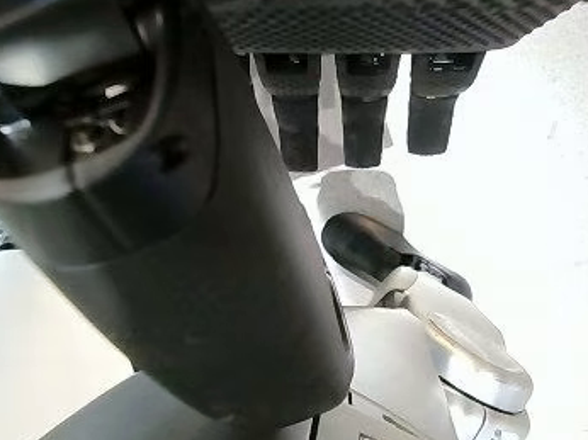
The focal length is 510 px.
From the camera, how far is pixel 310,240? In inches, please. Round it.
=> Looks like 3 inches.
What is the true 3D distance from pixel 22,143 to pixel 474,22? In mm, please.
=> I'd say 58 millimeters.
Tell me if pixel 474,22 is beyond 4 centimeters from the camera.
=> yes
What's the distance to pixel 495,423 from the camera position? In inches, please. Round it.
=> Its depth is about 10 inches.
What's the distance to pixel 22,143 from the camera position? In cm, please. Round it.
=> Roughly 5 centimeters from the viewpoint.
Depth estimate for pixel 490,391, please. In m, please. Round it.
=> 0.27 meters or so.
